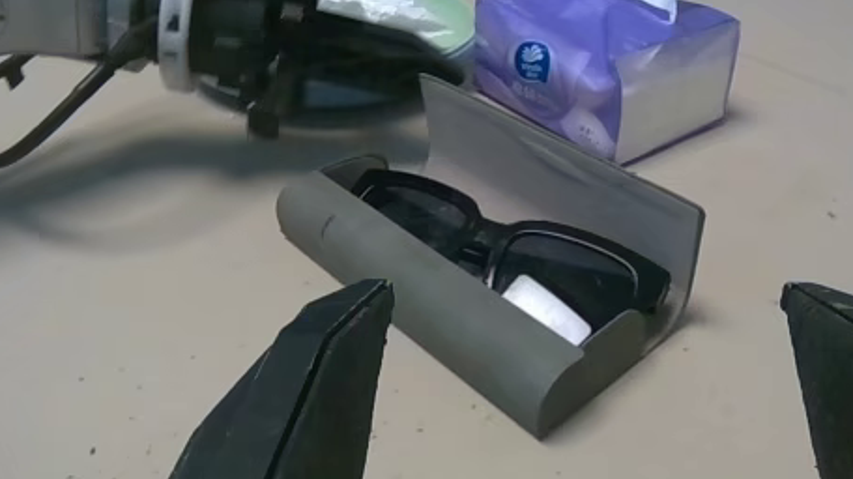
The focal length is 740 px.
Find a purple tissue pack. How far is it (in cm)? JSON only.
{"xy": [582, 58], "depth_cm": 36.7}
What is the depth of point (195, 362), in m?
0.245
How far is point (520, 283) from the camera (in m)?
0.264
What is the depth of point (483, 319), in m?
0.240
